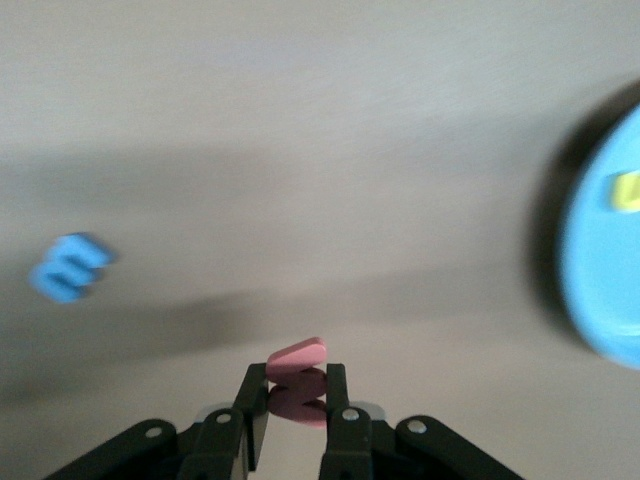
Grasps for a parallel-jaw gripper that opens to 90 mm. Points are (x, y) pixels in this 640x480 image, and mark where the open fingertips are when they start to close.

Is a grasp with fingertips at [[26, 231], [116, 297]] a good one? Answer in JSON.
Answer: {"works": true}

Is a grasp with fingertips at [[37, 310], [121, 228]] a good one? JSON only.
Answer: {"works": true}

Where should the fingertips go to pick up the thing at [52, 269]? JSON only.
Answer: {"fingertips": [[35, 239], [108, 291]]}

